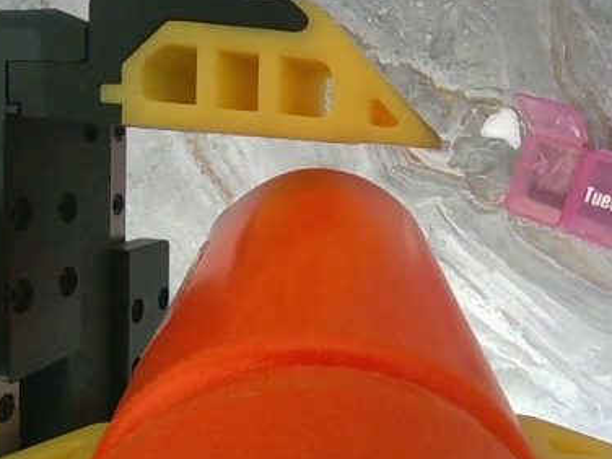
Work out how far the pink-and-green containers at x=603, y=201 is from the camera's viewpoint. Answer in cm. Answer: 28 cm
How do point x=0, y=259 and point x=450, y=393 compare, which is closer to the camera? Answer: point x=450, y=393
Which one is more in the foreground, point x=451, y=344 or point x=598, y=174? Answer: point x=451, y=344
Checking: how far is point x=461, y=373 from my camera right now? Answer in cm. Answer: 7 cm
What depth does the camera see point x=354, y=269 at? Answer in cm. Answer: 8 cm
